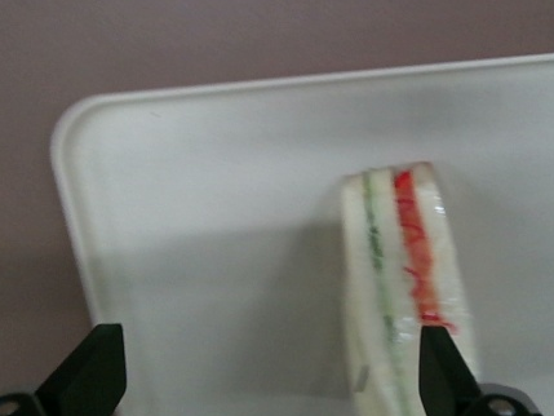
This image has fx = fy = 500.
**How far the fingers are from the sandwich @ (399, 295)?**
Estimated at 3.6 in.

